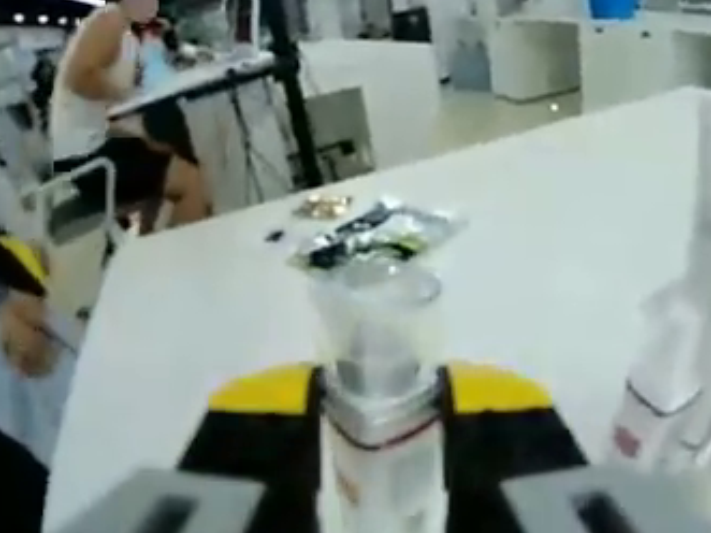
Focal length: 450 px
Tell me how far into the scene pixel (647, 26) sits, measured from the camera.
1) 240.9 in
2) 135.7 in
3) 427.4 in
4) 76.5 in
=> 4)
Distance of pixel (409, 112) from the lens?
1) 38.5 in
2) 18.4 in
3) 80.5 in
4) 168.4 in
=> 3)
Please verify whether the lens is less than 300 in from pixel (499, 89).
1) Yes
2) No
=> 1)
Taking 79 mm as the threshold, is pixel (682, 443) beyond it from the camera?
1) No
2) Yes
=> 2)
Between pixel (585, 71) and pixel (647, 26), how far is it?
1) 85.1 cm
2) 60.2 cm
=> 2)
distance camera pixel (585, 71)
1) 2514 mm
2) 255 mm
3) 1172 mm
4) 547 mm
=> 1)
